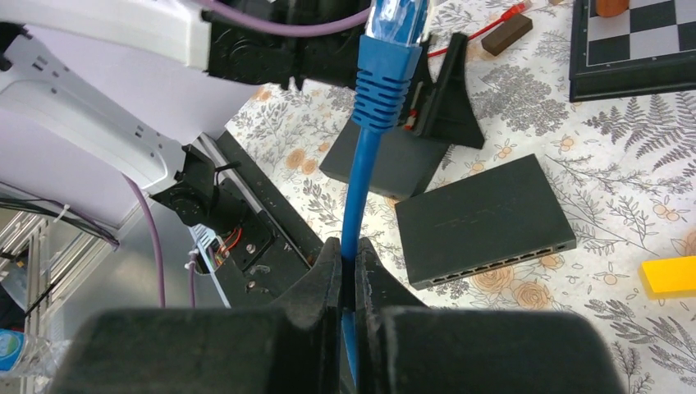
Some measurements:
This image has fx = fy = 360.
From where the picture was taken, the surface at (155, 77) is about 68.1cm away.
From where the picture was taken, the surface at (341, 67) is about 34.0cm away.
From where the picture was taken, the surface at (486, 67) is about 47.6cm away.
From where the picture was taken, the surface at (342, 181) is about 50.0cm away.
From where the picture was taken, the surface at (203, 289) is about 55.0cm away.
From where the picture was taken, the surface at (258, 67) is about 31.9cm away.
